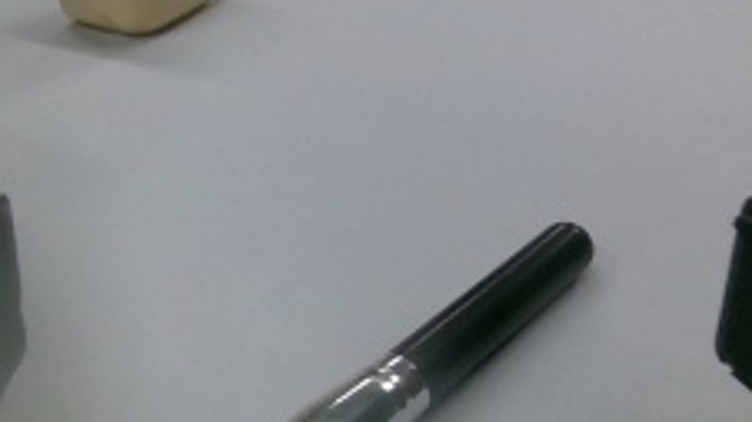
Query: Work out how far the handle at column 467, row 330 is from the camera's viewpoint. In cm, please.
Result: Looks like 19.0 centimeters.
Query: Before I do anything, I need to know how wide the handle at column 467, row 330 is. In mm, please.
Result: About 16 millimeters.
